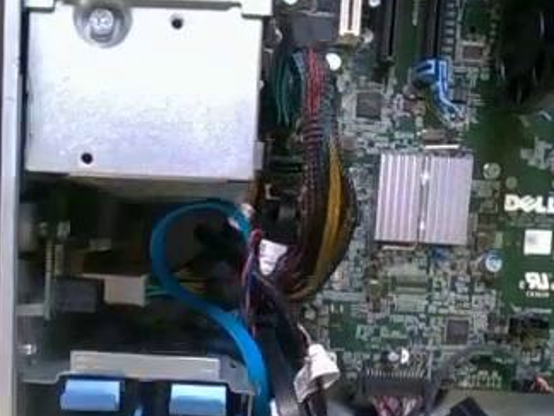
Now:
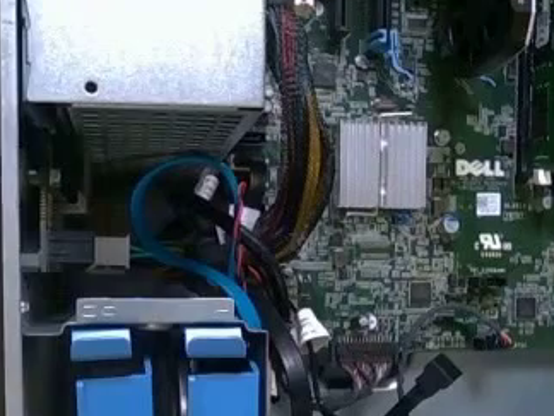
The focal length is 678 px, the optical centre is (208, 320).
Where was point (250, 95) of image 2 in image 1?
[237, 168]
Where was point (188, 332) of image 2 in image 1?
[175, 389]
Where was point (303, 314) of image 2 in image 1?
[313, 351]
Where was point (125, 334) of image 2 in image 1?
[115, 387]
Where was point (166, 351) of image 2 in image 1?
[156, 402]
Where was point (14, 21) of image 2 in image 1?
[16, 97]
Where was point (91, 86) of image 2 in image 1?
[87, 157]
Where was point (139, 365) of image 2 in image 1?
[129, 414]
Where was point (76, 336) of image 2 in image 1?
[69, 385]
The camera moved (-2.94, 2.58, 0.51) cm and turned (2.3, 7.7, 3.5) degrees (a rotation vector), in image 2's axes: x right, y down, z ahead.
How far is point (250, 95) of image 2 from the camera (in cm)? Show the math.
Same point in image 1: (237, 168)
Lens distortion: small
Without the rotation = (237, 168) rotated by (-2.3, -7.7, -3.5) degrees = (137, 197)
Disparity in x = 137 − 250 = -113 px
Pixels from centre = 137 − 208 = -71 px
Depth = (focal length × move right − pixels from centre × move ahead) ÷ disparity = (678 × (-2.94) − (-71) × 0.51) ÷ (-113) = (-1993.32 − (-36.21)) ÷ (-113) = -1957.11 ÷ (-113) = 17.3 cm
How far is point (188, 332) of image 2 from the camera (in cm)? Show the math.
Same point in image 1: (175, 389)
Lens distortion: small
Without the rotation = (175, 389) rotated by (-2.3, -7.7, -3.5) degrees = (87, 423)
Disparity in x = 87 − 188 = -101 px
Pixels from centre = 87 − 208 = -121 px
Depth = (focal length × move right − pixels from centre × move ahead) ÷ disparity = (678 × (-2.94) − (-121) × 0.51) ÷ (-101) = (-1993.32 − (-61.71)) ÷ (-101) = -1931.61 ÷ (-101) = 19.1 cm
